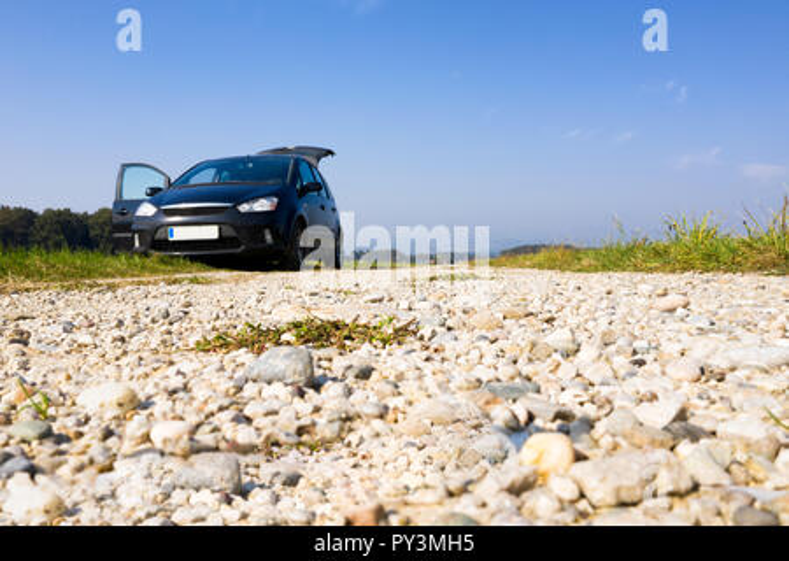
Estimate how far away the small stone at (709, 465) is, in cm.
165.7
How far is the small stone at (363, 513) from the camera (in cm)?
154.4
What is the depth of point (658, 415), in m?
2.027
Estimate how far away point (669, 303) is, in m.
3.971
